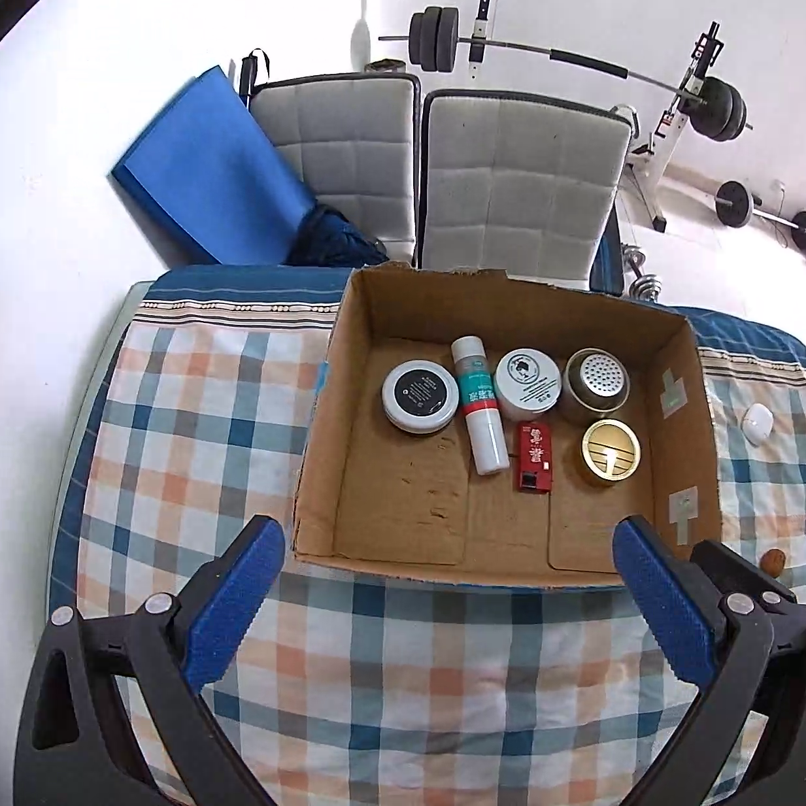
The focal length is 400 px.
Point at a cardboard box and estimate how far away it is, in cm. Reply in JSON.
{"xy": [387, 500], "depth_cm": 37.2}
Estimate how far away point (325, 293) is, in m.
0.46
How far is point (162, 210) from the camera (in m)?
0.47
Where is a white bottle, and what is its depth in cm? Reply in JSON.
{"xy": [467, 350], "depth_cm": 40.7}
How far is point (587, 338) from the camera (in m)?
0.41
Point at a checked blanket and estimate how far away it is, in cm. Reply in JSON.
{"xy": [362, 689], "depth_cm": 29.7}
